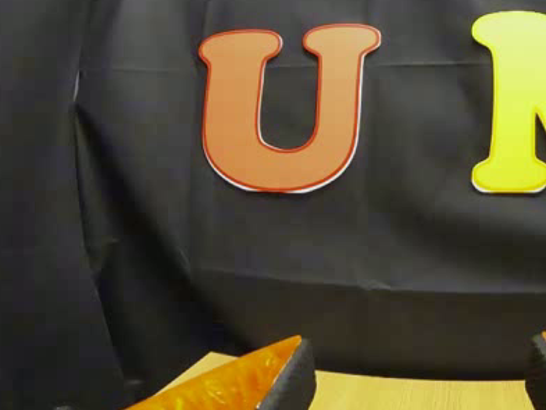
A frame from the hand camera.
1. Would you say the point at column 268, row 10 is behind the point at column 477, row 42, depth-wise, from the camera's view?
A. Yes
B. No
A
2. At what distance from the camera does the black cloth wall at column 436, row 268 appear?
A. 563mm
B. 275mm
A
3. Of the point at column 95, row 310 and the point at column 434, row 391, which is a longer way from the camera?
A. the point at column 434, row 391
B. the point at column 95, row 310
B
4. Where along the depth axis is the point at column 216, row 74, counting from the camera?
A. 1352mm
B. 677mm
C. 340mm
B
